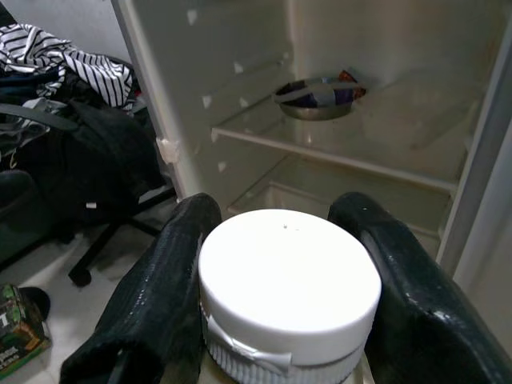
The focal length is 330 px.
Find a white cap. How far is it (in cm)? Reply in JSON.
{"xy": [288, 280], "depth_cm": 6.3}
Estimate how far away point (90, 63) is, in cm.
103.2
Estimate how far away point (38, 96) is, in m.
0.908
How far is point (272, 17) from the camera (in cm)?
59.6
